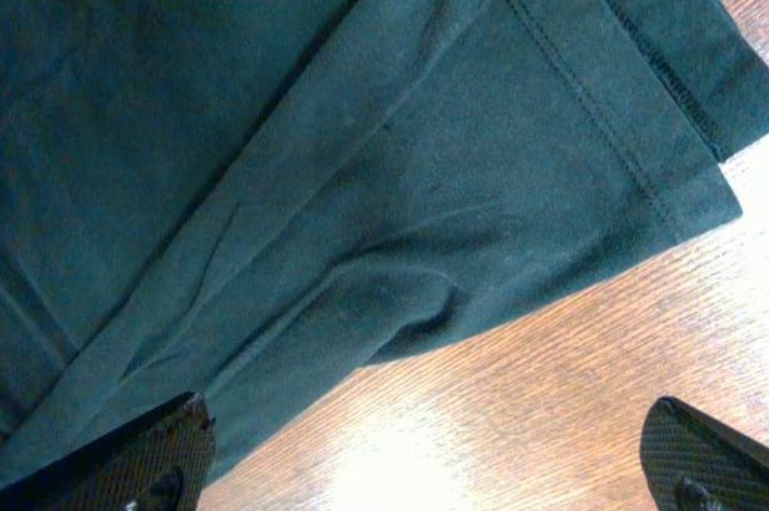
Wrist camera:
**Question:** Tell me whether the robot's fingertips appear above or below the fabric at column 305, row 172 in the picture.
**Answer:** Below

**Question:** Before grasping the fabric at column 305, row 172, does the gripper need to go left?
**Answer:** Yes

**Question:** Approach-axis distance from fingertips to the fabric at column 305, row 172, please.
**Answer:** About 5.5 inches

